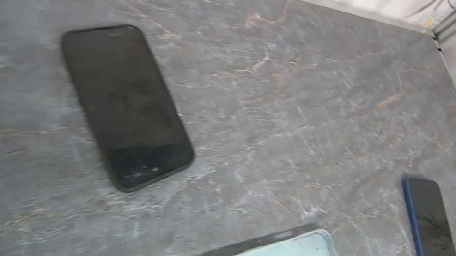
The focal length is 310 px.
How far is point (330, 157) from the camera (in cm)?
39.4
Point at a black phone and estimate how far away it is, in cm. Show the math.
Location: (127, 106)
Opposite edges: (96, 27), (158, 180)
Size in pixels = √((158 - 96)² + (180 - 27)²) = 165 px
Physical size ≈ 15.2 cm
Depth = focal length × physical size / size in pixels = 310 × 15.2 / 165 = 28.6 cm
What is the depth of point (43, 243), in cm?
22.1
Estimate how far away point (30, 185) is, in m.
0.231
